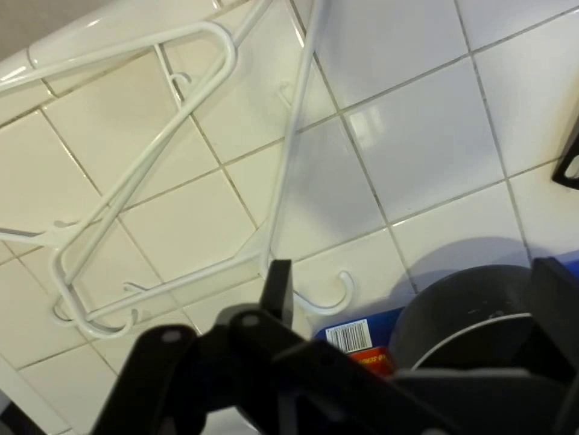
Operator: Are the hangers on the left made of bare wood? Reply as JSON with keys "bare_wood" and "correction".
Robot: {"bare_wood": false, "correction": "The hangers look like white plastic, not bare wood."}
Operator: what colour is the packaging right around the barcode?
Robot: The packaging around the barcode is blue.
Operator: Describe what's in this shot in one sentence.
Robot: A wrist-camera view of a tiled surface with clothes hangers on the left, a dark round pot-like container at lower right next to a package with a barcode, and black gripper parts along the bottom.
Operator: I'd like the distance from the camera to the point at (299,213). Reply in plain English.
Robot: The camera is 40.6 cm from the point at (299,213).
